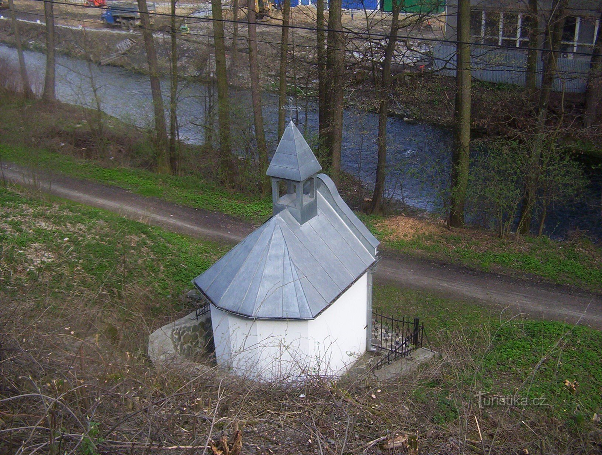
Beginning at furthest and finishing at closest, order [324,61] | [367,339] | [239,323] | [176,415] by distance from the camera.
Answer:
[324,61]
[367,339]
[239,323]
[176,415]

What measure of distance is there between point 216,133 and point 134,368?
513 inches

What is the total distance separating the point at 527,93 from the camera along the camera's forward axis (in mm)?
18188

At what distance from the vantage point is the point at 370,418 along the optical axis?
6.61m

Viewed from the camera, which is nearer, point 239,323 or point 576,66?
point 239,323

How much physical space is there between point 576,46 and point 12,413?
79.3 ft

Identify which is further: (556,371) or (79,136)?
(79,136)

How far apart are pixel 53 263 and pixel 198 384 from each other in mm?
6567

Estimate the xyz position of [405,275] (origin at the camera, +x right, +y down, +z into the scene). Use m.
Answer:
(2.58, 1.19, 13.77)

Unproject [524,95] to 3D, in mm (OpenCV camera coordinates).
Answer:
(7266, -4271, 18031)

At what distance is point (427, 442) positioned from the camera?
245 inches

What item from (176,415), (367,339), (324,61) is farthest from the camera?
(324,61)

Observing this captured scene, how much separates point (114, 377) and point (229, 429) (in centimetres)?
172

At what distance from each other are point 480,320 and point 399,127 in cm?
1408

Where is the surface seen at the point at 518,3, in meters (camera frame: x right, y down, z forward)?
(7.77, -8.02, 19.88)

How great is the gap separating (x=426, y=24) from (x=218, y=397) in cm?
1551

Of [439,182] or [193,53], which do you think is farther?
[193,53]

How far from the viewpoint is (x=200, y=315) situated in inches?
434

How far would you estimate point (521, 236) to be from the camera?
15.6 metres

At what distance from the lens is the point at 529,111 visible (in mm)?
19141

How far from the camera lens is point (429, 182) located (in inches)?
690

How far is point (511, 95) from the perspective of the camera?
18609 millimetres

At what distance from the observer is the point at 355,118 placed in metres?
22.3
